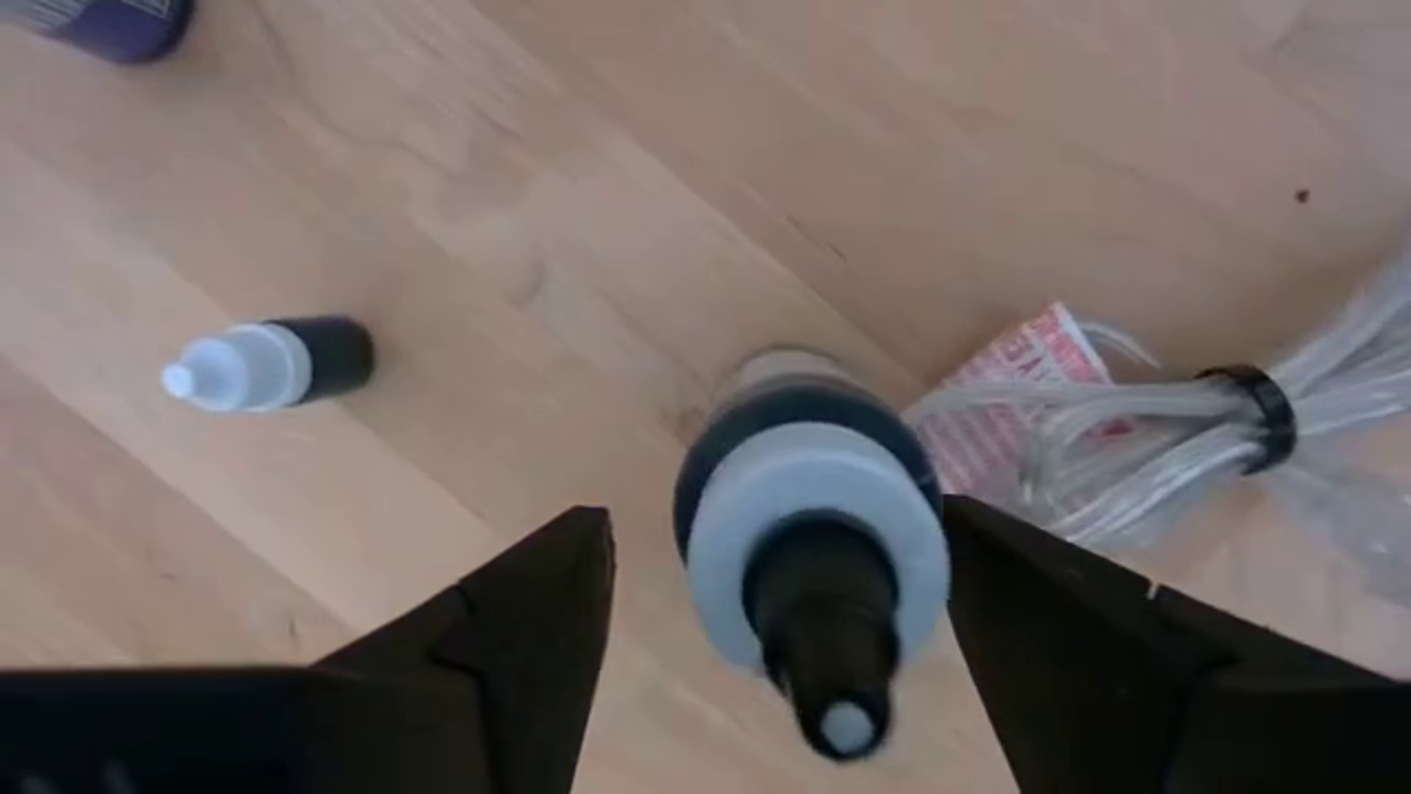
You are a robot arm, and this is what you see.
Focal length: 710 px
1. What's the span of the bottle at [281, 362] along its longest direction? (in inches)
1.7 inches
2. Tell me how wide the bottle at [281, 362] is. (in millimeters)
18 millimeters
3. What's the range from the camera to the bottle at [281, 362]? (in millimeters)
140 millimeters
